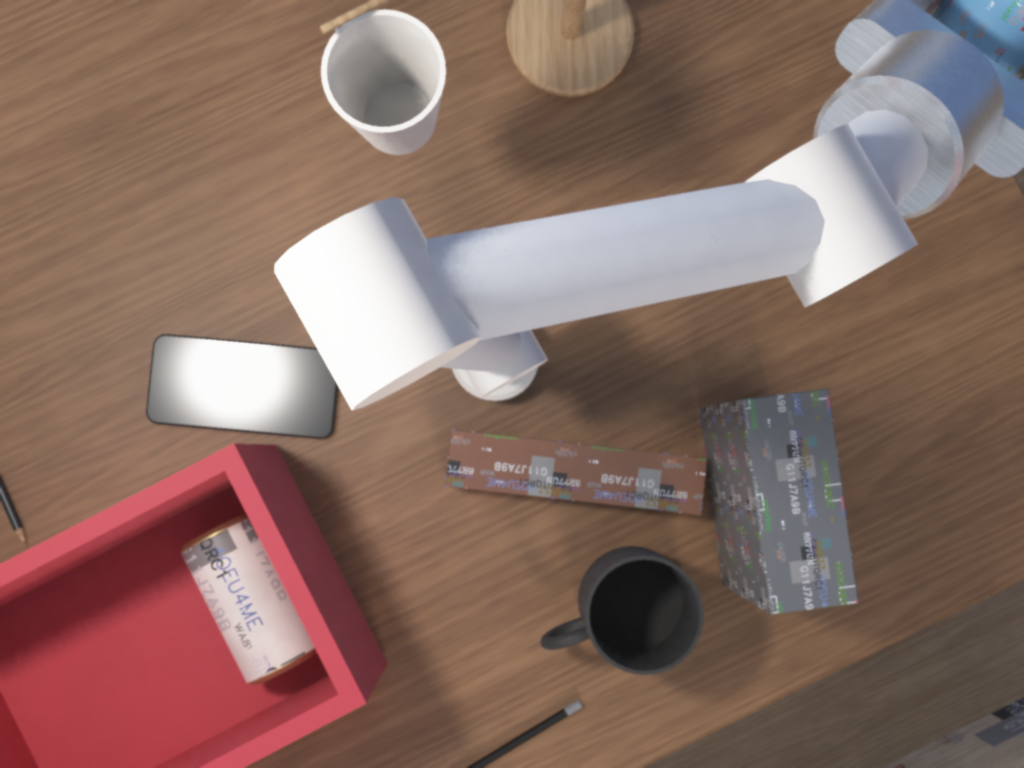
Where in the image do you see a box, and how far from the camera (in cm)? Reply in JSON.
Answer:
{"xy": [779, 501], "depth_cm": 89.3}

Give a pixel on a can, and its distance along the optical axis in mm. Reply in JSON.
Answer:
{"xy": [248, 600], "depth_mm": 1019}

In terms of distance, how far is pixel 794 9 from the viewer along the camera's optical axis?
111.4 cm

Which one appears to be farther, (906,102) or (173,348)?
(173,348)

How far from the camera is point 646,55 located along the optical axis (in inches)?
43.75

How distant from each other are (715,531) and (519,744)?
9.18 inches

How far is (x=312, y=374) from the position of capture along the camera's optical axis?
1.088 m

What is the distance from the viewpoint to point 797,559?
35.08 inches

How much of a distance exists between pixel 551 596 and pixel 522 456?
0.123m

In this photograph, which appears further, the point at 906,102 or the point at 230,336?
the point at 230,336

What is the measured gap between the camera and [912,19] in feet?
2.219

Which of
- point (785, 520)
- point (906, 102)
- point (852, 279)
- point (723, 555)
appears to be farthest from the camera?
point (723, 555)

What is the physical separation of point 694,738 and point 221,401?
0.470 m

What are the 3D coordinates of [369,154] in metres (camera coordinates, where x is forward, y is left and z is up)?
(1.106, 0.118, 0.189)

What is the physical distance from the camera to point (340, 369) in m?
0.476

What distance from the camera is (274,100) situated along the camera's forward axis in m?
1.108

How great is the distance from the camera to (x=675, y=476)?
3.454 ft

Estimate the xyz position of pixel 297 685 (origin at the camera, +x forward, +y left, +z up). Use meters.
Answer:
(1.081, 0.173, -0.243)

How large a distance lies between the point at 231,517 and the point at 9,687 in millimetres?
224
